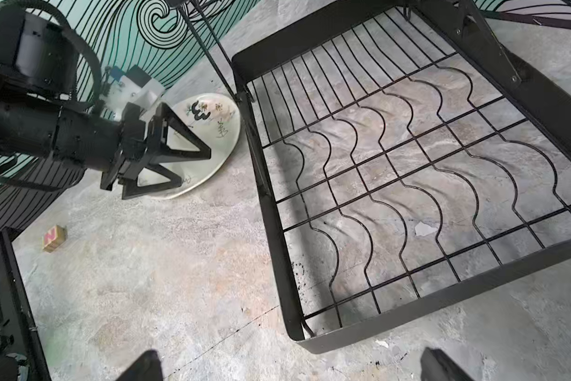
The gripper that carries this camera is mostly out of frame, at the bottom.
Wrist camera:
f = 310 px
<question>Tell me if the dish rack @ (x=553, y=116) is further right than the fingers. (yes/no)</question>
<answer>Yes.</answer>
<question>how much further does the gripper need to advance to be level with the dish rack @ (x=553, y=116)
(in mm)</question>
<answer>208</answer>
